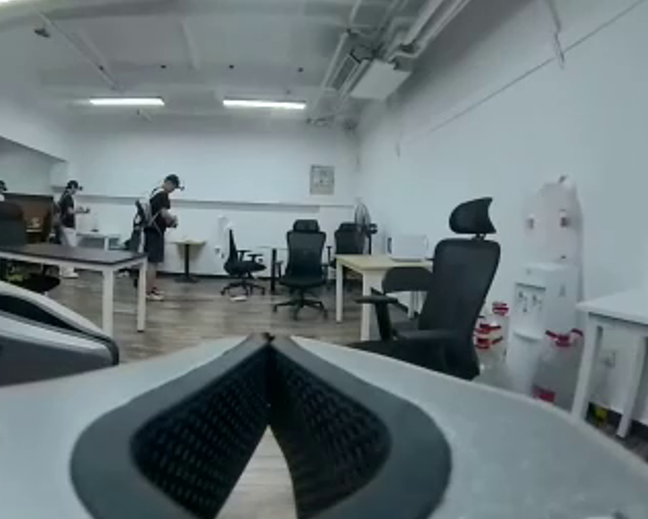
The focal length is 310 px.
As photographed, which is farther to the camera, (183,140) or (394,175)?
(183,140)

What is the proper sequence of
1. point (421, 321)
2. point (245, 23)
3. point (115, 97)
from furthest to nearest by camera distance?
point (115, 97) → point (245, 23) → point (421, 321)

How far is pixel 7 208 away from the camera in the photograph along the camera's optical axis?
6.445 feet

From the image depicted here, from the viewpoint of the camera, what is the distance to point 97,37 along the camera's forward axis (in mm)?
2636

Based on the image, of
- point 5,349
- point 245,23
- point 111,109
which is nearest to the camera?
point 5,349

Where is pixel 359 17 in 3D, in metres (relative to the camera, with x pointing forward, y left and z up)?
(2.704, -0.488, 2.569)

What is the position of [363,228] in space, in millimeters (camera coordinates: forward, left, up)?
(4534, -588, 438)

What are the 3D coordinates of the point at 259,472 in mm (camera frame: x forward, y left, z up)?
(1314, 257, -987)

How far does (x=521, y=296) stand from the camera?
5.994ft

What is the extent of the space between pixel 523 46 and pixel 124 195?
20.047 ft

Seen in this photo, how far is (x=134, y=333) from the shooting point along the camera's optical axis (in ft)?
8.42

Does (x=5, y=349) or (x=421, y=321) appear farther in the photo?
(x=421, y=321)

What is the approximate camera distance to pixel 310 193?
5.60 metres

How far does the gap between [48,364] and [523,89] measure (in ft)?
8.78

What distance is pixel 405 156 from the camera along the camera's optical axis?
12.650 feet

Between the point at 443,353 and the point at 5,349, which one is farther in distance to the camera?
the point at 443,353

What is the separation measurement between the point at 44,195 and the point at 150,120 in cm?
266.5

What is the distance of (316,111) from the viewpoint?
5030mm

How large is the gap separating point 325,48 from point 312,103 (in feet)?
3.91

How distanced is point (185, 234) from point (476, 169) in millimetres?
4727

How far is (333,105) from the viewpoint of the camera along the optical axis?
4814 mm

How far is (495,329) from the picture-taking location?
171.1 centimetres

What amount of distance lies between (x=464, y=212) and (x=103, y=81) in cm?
525.8
